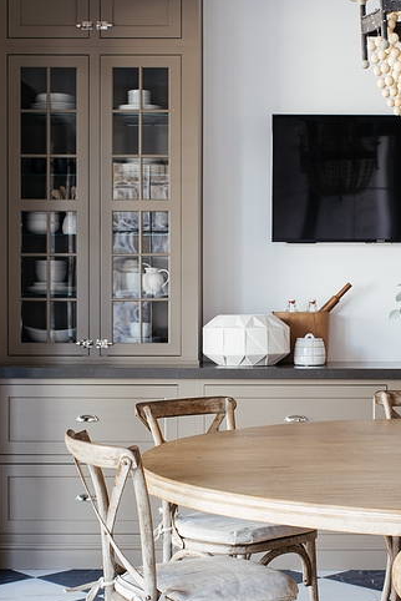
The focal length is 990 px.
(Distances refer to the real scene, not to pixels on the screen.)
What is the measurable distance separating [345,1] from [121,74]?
1162 mm

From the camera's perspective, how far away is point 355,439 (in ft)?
9.50

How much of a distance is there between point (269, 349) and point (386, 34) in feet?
6.25

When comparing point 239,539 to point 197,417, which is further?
point 197,417

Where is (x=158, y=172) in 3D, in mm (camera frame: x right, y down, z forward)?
(-187, -580, 4541)

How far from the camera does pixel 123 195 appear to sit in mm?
4541

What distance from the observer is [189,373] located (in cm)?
429

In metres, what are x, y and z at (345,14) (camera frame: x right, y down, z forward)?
(0.70, -1.38, 4.79)

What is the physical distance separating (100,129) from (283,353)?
131 cm

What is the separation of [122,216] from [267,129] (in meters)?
0.86

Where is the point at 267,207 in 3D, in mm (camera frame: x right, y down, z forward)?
(324, -450, 4811)

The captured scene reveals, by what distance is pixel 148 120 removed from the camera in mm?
4554

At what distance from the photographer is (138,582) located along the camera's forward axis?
2.31 metres

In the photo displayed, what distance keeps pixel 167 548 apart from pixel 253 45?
8.79ft

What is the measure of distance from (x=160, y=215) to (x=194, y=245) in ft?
0.70

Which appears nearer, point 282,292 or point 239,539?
point 239,539

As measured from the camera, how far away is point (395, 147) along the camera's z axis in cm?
464

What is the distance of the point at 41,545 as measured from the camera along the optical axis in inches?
172

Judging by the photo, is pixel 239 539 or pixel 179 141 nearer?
pixel 239 539

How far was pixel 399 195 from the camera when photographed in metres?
4.64

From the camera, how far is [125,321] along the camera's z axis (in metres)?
4.54
